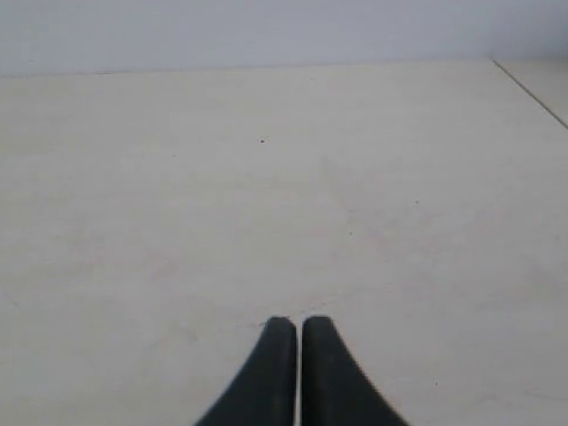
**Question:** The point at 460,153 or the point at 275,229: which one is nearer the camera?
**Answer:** point at 275,229

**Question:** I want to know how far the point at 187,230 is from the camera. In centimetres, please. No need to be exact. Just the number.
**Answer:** 42

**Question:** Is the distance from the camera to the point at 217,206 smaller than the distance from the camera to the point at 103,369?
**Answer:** Nope

